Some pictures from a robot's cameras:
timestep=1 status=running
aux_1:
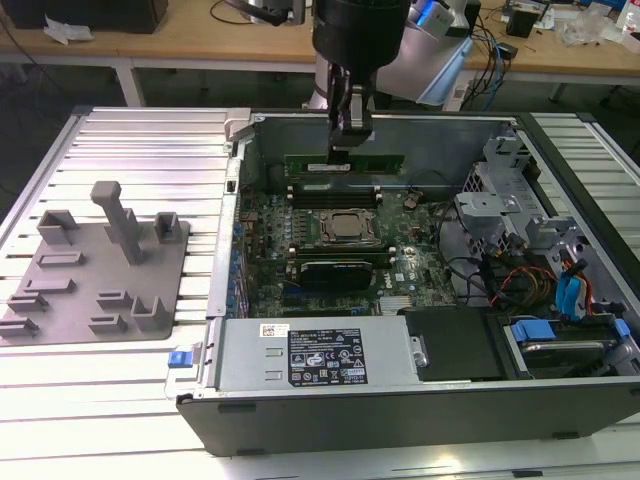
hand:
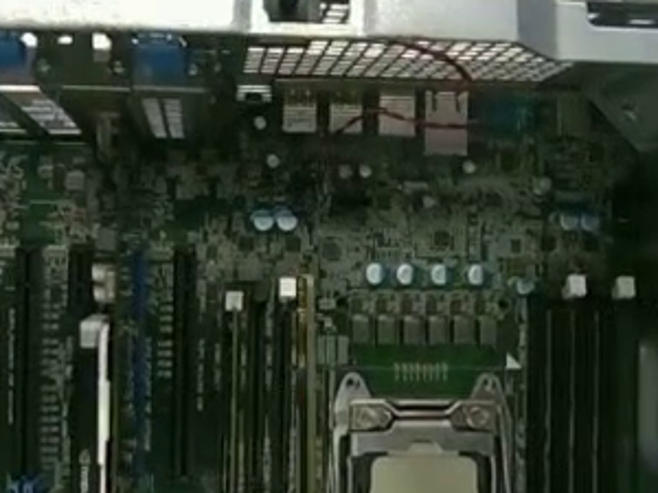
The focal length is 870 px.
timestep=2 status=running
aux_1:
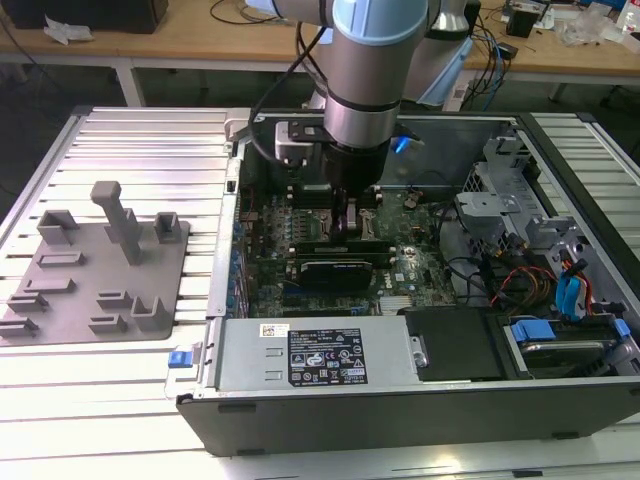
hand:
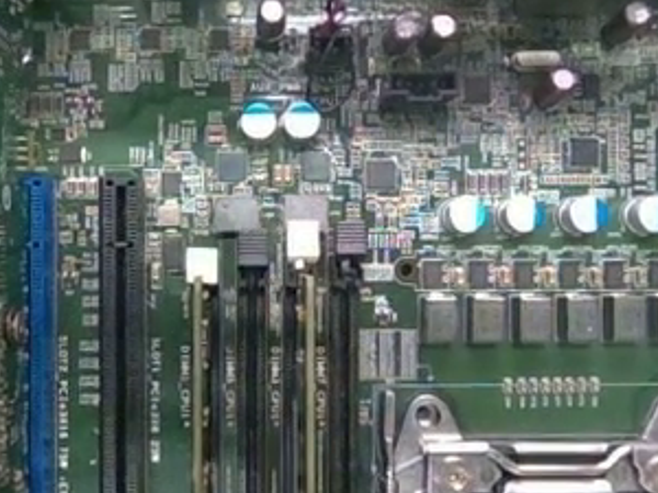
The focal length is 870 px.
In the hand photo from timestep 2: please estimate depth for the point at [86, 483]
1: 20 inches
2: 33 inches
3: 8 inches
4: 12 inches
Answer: 3: 8 inches
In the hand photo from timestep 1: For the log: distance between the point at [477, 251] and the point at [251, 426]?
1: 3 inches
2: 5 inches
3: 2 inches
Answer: 2: 5 inches
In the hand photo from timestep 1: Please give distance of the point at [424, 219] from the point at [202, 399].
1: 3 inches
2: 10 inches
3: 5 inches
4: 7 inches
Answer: 3: 5 inches
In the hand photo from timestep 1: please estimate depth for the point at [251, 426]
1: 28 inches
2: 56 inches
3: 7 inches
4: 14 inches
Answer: 4: 14 inches
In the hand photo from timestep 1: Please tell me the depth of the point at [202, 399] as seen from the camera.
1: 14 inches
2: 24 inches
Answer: 1: 14 inches
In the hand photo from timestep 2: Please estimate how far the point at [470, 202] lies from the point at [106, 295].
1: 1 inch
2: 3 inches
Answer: 2: 3 inches
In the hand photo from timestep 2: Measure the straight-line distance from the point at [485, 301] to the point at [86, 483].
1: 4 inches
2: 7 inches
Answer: 1: 4 inches
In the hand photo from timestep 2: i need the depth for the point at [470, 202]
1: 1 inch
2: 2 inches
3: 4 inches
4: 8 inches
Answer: 4: 8 inches
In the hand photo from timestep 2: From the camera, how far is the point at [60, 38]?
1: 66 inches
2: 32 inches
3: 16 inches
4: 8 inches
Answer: 4: 8 inches
